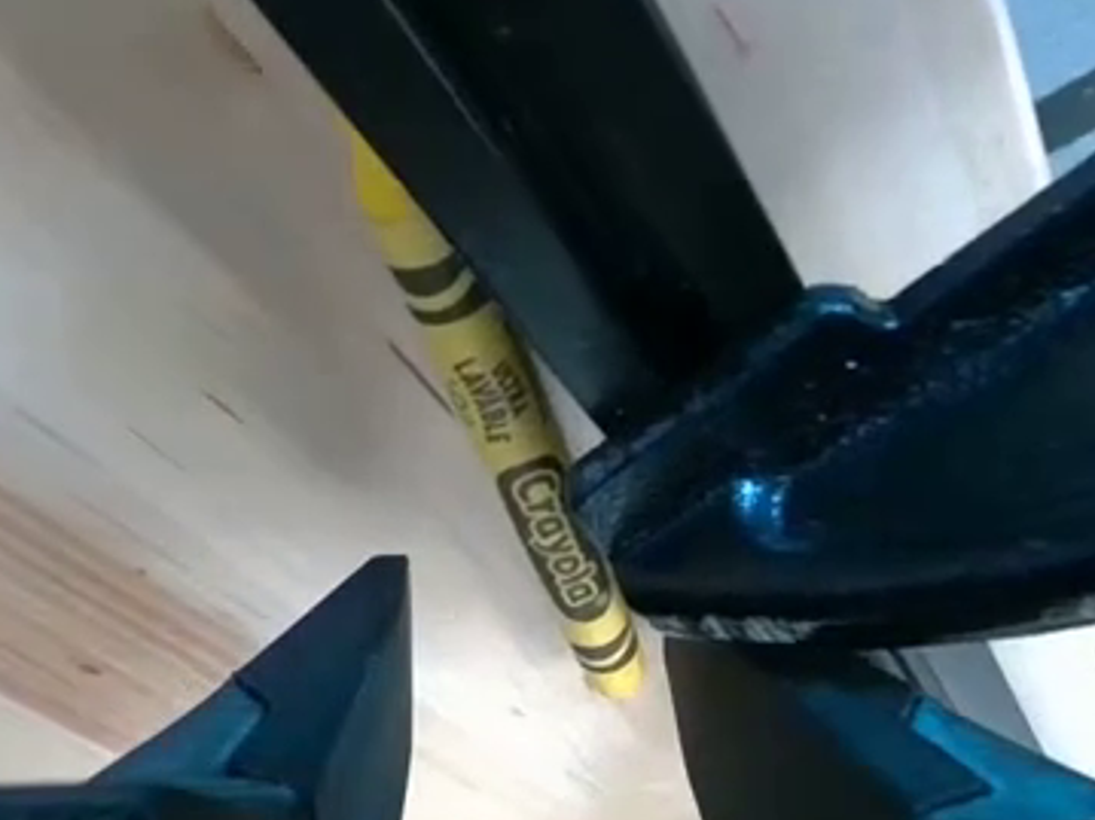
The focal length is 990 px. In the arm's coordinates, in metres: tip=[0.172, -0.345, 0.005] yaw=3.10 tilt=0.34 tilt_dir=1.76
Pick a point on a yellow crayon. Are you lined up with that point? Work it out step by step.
Yellow crayon: at (480, 410)
Spot straight below the gripper: (558, 554)
Offset right in the picture ≈ -0.010 m
Offset up in the picture ≈ 0.023 m
Picture right, in the arm's axes = (cos(yaw), sin(yaw)) = (cos(3.10), sin(3.10)) = (-0.999, 0.042)
Picture up, in the arm's axes = (-sin(yaw), cos(yaw)) = (-0.042, -0.999)
Move = offset right * picture right + offset up * picture up = -0.010 * (-0.999, 0.042) + 0.023 * (-0.042, -0.999) = (0.009, -0.023) m
Goal = tip + move = (0.172, -0.345) + (0.009, -0.023) = (0.181, -0.368) m
Length of the move = sqrt(0.009^2 + (-0.023)^2) = 0.025 m
Lined up (within 0.02 m)? 0.025 >= 0.02, so no
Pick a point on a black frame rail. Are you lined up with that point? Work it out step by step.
Black frame rail: at (486, 135)
Spot straight below the gripper: (558, 554)
Offset right in the picture ≈ -0.010 m
Offset up in the picture ≈ 0.057 m
Picture right, in the arm's axes = (cos(yaw), sin(yaw)) = (cos(3.10), sin(3.10)) = (-0.999, 0.042)
Picture up, in the arm's axes = (-sin(yaw), cos(yaw)) = (-0.042, -0.999)
Move = offset right * picture right + offset up * picture up = -0.010 * (-0.999, 0.042) + 0.057 * (-0.042, -0.999) = (0.008, -0.057) m
Goal = tip + move = (0.172, -0.345) + (0.008, -0.057) = (0.180, -0.402) m
Length of the move = sqrt(0.008^2 + (-0.057)^2) = 0.058 m
Lined up (within 0.02 m)? 0.058 >= 0.02, so no
